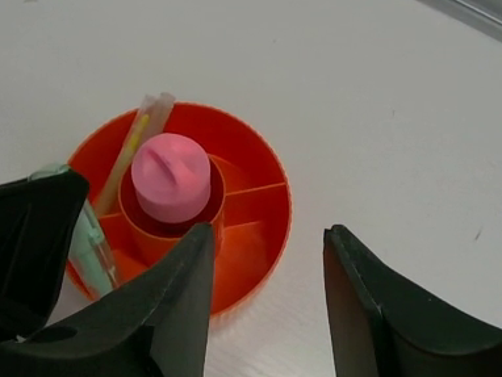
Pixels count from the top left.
The pink cap at 170,167 is roughly 0.040 metres across.
The distance from the pink cap at 170,167 to the orange organiser at 249,206 is 0.100 metres.
The depth of the pink cap at 170,167 is 0.264 metres.
